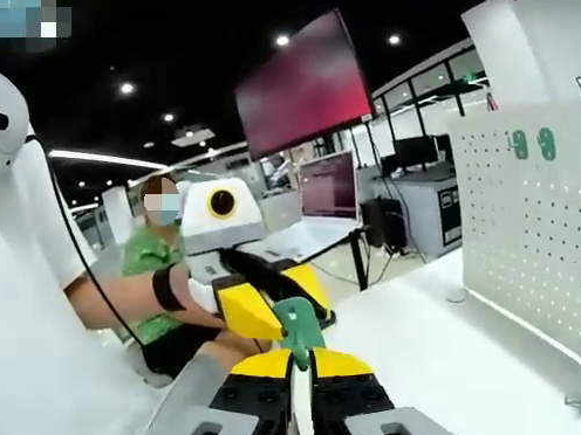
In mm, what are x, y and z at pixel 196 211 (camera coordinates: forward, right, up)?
(211, -84, 7)

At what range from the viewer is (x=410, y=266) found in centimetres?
211.5

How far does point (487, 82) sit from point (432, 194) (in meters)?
2.186

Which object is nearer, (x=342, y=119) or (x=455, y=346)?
(x=455, y=346)

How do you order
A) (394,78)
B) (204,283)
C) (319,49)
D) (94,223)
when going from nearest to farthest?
1. (204,283)
2. (319,49)
3. (394,78)
4. (94,223)

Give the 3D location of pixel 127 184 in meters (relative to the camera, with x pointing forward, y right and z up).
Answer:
(5.050, -3.974, 0.876)

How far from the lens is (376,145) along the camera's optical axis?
548.5 centimetres

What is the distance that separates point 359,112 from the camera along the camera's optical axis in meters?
0.569

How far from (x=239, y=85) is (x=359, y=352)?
1017 mm

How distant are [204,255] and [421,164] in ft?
9.732

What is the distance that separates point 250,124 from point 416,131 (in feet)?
13.978

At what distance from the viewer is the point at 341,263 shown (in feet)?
8.747

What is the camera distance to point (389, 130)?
486.4 centimetres

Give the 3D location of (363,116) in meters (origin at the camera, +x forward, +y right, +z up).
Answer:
(0.564, 0.179, 0.256)

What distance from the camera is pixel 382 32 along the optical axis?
2.682 meters

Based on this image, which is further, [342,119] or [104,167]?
[104,167]

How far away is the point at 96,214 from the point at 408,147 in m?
6.628

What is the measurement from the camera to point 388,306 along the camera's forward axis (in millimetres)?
499

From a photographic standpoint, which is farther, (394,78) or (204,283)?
(394,78)

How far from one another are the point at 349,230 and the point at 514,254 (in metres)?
0.500

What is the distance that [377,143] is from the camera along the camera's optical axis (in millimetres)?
5405

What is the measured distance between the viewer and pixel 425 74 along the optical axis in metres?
3.297

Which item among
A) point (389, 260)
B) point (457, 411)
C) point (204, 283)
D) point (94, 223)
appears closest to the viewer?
point (204, 283)
